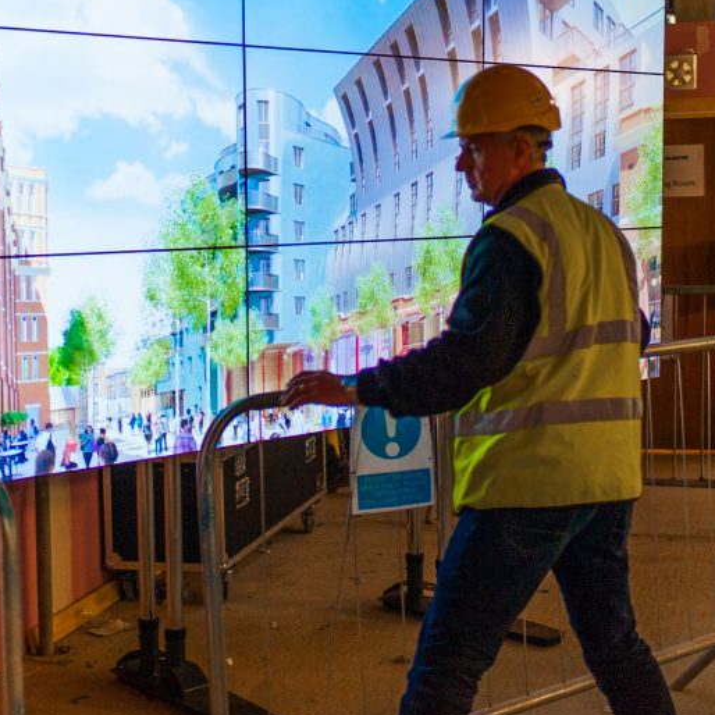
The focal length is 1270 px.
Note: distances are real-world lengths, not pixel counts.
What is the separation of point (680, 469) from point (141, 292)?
216 inches

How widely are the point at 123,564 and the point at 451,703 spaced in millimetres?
2883

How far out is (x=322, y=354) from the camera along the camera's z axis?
4.62 meters

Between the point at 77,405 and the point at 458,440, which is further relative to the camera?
the point at 77,405

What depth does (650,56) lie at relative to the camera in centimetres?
581

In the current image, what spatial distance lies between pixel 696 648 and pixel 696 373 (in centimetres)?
512

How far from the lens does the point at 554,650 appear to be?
16.1 feet

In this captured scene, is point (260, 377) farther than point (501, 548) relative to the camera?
Yes

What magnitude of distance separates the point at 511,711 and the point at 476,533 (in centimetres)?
105

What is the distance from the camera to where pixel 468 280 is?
273 cm

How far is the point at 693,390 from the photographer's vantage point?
9099 millimetres

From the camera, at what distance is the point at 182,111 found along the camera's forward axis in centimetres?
403

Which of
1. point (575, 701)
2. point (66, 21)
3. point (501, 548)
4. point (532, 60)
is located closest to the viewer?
point (501, 548)

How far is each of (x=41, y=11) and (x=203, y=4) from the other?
603mm

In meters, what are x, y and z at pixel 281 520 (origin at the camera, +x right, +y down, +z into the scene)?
(-0.36, 0.78, 6.15)

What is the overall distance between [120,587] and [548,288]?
336cm

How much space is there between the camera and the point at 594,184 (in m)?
5.58

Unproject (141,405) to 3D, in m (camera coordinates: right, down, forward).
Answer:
(-0.68, 0.15, 4.00)

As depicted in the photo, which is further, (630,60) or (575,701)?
(630,60)

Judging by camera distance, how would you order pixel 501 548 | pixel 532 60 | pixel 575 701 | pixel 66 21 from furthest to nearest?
1. pixel 532 60
2. pixel 575 701
3. pixel 66 21
4. pixel 501 548

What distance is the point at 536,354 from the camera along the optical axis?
2794 millimetres

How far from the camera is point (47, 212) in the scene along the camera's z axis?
12.3 ft

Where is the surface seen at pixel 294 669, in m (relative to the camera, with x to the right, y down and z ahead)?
(-0.23, 1.14, 4.73)
